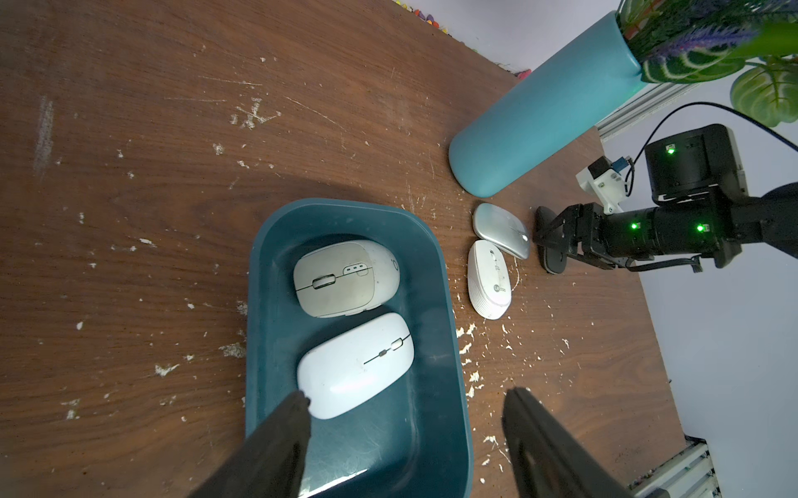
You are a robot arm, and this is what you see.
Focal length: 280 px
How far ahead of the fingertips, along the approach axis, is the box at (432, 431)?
Approximately 0.095 meters.
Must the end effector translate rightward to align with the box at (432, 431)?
Yes.
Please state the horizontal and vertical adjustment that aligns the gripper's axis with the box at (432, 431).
0.027 meters to the right / 0.171 meters down.
